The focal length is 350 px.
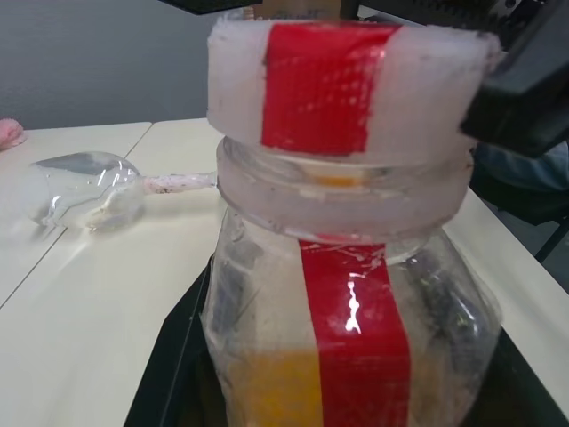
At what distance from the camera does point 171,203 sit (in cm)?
35.8

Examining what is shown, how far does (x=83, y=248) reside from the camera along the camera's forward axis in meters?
0.31

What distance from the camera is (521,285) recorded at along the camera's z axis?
0.806 ft

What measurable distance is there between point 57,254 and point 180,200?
0.388ft

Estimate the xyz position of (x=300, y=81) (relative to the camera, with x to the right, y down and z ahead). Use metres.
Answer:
(0.003, -0.023, 0.060)

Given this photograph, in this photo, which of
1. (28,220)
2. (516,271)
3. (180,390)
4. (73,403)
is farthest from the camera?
(28,220)

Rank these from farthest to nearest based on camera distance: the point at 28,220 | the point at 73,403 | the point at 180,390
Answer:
the point at 28,220
the point at 73,403
the point at 180,390

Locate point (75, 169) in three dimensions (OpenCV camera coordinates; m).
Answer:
(-0.182, -0.040, 0.304)

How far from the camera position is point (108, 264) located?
0.939ft

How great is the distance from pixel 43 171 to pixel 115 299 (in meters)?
0.14

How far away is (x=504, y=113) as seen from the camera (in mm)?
75

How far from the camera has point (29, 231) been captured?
33.3 cm

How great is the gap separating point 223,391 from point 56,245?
0.32 m

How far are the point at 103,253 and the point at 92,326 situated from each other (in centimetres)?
8.0

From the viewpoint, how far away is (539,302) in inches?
9.15

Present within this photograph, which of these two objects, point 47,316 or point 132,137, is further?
point 132,137

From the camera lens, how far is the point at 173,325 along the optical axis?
6.6 centimetres

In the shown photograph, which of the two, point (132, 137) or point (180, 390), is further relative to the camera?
point (132, 137)

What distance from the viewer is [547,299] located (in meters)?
0.23

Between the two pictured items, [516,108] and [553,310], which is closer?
[516,108]

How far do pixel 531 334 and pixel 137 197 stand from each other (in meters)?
0.32

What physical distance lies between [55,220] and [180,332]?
0.31 m

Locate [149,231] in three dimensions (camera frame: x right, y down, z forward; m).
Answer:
(-0.123, 0.015, 0.320)
